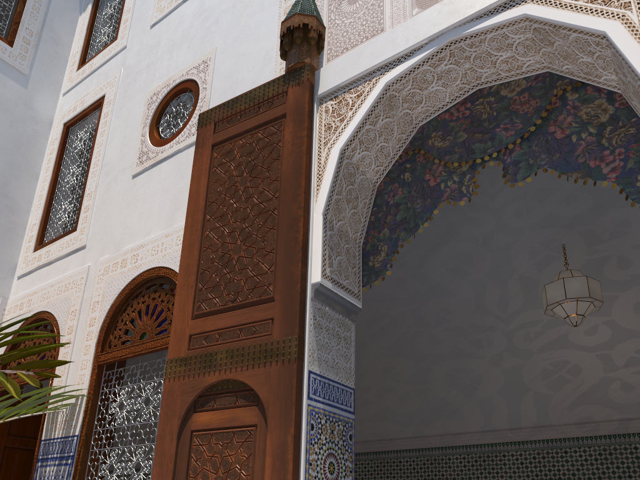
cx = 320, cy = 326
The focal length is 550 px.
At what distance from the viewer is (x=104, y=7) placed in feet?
12.9

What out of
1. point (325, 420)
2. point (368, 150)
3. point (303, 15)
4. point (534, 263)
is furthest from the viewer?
point (534, 263)

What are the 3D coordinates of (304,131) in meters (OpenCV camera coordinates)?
(-0.06, -0.72, 2.02)

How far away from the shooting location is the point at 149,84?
3.07 meters

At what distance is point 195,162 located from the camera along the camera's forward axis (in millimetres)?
2302

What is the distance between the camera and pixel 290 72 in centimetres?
217

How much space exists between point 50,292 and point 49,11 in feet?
7.57

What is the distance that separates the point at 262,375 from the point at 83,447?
110cm

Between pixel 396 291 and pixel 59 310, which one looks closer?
pixel 59 310

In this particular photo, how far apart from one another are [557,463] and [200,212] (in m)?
2.61

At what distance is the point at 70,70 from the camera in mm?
3861

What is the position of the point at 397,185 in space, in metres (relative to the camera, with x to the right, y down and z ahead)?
(0.30, -0.55, 2.13)

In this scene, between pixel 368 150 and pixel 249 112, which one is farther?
pixel 249 112

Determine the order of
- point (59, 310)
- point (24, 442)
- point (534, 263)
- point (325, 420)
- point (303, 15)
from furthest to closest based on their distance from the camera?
point (534, 263) > point (24, 442) > point (59, 310) > point (303, 15) > point (325, 420)

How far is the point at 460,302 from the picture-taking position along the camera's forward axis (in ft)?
13.4

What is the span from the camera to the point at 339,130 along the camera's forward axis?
200cm

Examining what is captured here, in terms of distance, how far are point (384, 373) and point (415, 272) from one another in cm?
86

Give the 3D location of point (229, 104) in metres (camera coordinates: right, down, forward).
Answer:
(-0.38, -0.94, 2.31)

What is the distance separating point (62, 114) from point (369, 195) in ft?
8.70

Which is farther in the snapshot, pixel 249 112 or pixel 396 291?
pixel 396 291

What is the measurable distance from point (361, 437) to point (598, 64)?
3.12m

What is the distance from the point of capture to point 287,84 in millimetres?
2154

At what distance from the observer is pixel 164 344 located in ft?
7.33
